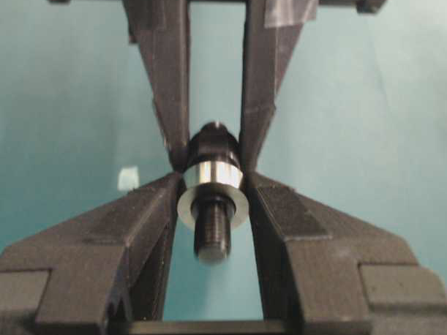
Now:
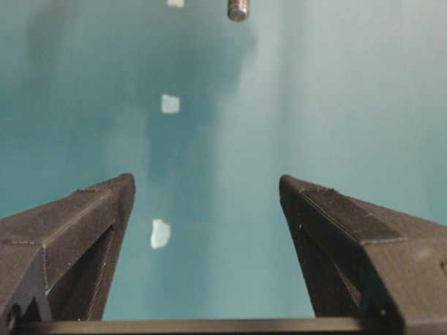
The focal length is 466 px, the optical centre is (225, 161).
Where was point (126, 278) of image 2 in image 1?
out of view
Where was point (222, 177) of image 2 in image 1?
out of view
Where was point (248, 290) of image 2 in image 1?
out of view
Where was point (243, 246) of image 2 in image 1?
out of view
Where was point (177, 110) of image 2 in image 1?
out of view
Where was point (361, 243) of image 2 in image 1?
on the gripper
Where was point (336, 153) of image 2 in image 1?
out of view
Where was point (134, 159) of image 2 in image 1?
out of view
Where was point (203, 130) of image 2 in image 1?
out of view
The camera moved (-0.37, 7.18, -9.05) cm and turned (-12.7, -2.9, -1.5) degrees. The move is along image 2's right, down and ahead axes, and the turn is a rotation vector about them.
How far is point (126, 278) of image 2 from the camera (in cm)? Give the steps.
Same point in image 1: out of view, so can't triangulate
Depth ≈ 25.7 cm
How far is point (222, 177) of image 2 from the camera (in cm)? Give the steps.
Same point in image 1: out of view, so can't triangulate
Depth ≈ 28.4 cm
